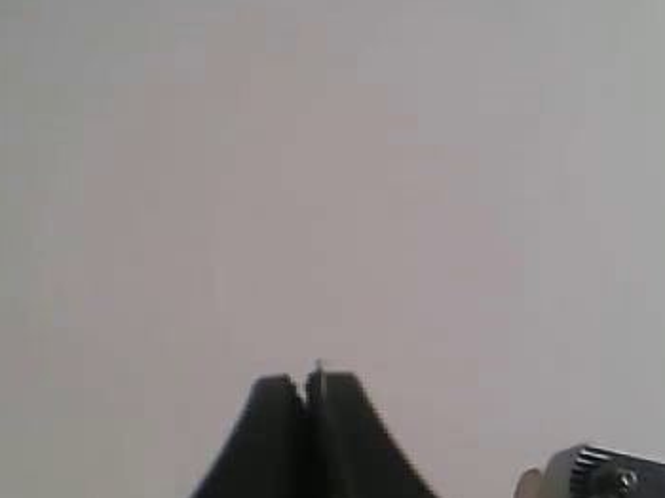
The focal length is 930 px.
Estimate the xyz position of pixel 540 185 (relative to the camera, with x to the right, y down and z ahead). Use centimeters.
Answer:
(11.7, -3.6, 53.3)

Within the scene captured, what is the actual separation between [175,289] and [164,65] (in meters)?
0.132

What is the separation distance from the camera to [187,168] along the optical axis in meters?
0.543

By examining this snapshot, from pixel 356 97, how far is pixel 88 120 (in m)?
0.158

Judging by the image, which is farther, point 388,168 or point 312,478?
point 388,168

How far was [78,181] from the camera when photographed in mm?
548

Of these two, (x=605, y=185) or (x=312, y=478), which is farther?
(x=605, y=185)

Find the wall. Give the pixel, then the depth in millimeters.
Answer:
[259,67], 535 millimeters

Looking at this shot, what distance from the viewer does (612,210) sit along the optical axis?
0.532m

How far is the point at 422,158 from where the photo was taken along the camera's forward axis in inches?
21.04

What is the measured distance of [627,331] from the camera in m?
0.539

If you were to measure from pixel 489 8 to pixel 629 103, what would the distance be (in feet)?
0.310

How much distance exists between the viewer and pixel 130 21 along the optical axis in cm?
53.6

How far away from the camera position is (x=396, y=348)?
550 millimetres

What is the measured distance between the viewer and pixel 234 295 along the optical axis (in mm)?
552

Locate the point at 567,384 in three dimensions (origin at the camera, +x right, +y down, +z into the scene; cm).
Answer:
(13.3, 7.7, 54.6)

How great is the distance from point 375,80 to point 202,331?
179 mm
